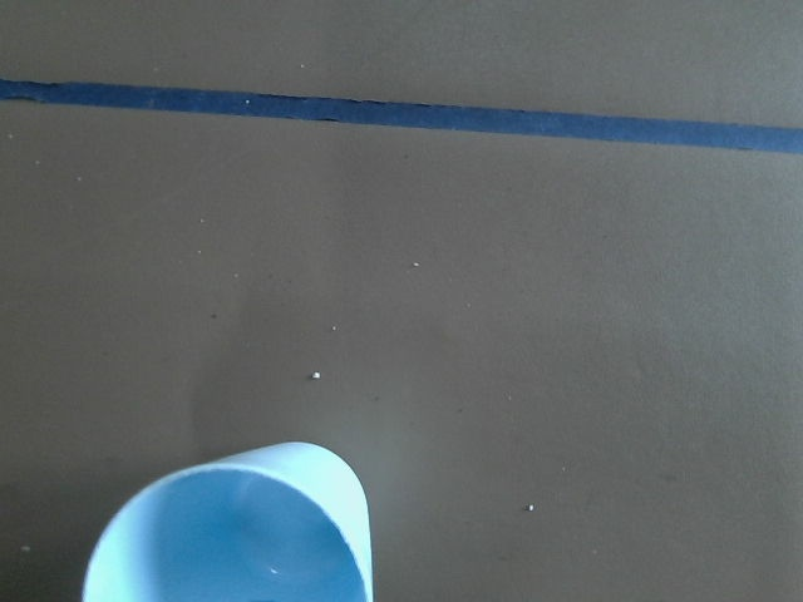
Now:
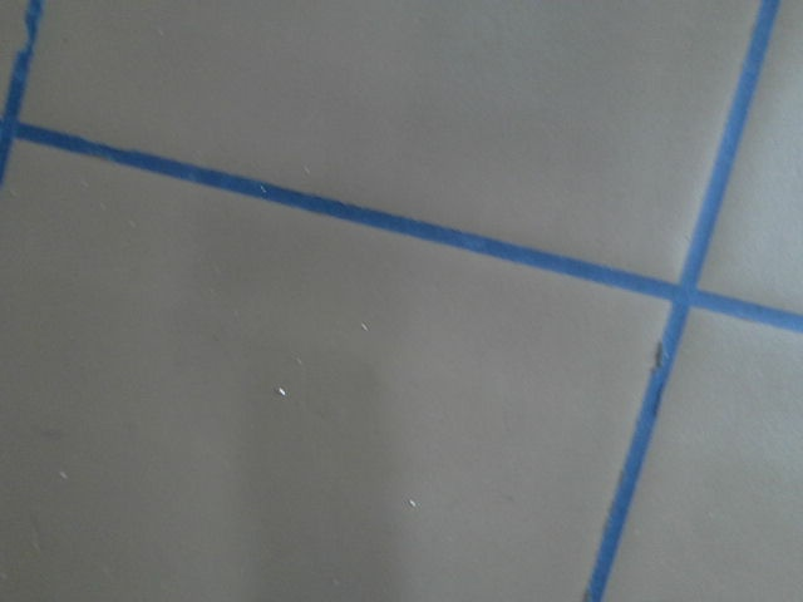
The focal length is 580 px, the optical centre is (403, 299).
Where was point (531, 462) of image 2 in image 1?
[681, 417]
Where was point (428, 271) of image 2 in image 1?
[488, 174]
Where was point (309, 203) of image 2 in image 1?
[312, 111]
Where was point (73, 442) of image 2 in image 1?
[28, 495]
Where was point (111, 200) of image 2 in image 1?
[46, 152]
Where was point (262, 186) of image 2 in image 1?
[246, 99]
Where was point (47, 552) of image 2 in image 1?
out of view
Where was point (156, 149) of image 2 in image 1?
[99, 76]
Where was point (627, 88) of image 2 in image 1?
out of view
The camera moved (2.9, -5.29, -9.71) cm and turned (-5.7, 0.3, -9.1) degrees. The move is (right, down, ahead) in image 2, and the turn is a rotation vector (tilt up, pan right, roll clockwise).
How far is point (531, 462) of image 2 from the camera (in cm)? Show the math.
Match in image 1: (681, 417)
Lens distortion: small
Corrected for the turn = (681, 417) rotated by (5.7, -0.3, 9.1) degrees = (655, 399)
Parallax in x = 655 - 531 = 124 px
Pixels from centre = 655 - 403 = 252 px
Depth = (focal length * move right - pixels from centre * move ahead) / parallax = (580 * 2.9 - 252 * (-9.71)) / 124 = (1682 - (-2446.92)) / 124 = 4128.92 / 124 = 33.3 cm
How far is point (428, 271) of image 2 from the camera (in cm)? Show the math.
Match in image 1: (488, 174)
Lens distortion: small
Corrected for the turn = (488, 174) rotated by (5.7, -0.3, 9.1) degrees = (511, 128)
Parallax in y = 128 - 271 = -143 px
Pixels from centre = 128 - 299 = -171 px
Depth = (focal length * move down - pixels from centre * move ahead) / parallax = (580 * (-5.29) - (-171) * (-9.71)) / (-143) = (-3068.2 - 1660.41) / (-143) = -4728.61 / (-143) = 33.1 cm
